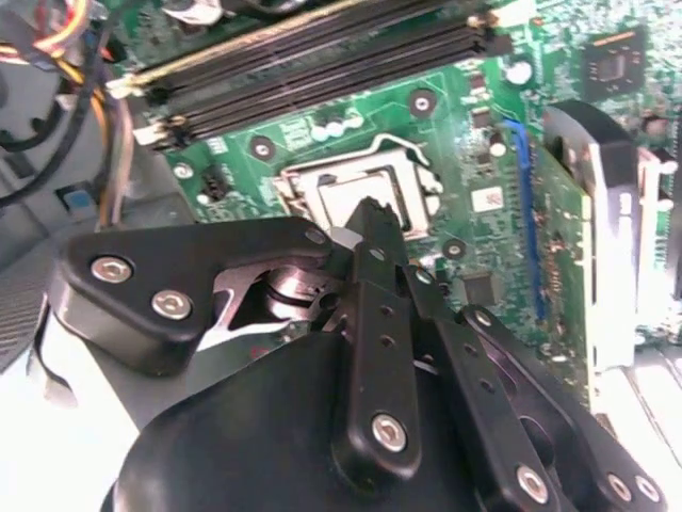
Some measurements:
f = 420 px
I'm trying to figure out if the surface at (157, 50) or the surface at (624, 292) is closer to the camera. Which? Answer: surface at (624, 292)
How far is the surface at (654, 372) from the surface at (157, 50)? Answer in mm. Answer: 295
In this image, which is closer: the surface at (486, 268) or the surface at (599, 389)? Answer: surface at (599, 389)
camera to the surface at (312, 322) distance pls
Answer in mm. Answer: 113
What's the range from the camera to the surface at (654, 372)? Answer in mm. Answer: 225
If you measured straight from the surface at (624, 292) to the surface at (282, 195) with a ruler, what would you get? Answer in mm. Answer: 147
